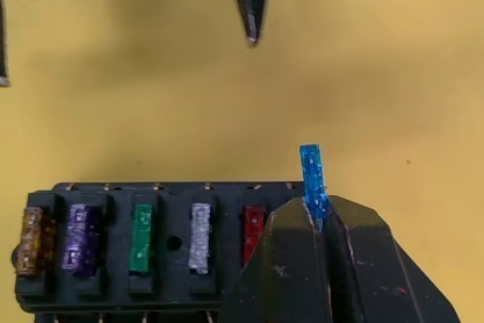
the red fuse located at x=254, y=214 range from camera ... 5.2 inches
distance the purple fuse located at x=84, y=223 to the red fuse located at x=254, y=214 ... 1.8 inches
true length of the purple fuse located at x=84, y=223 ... 0.8 inches
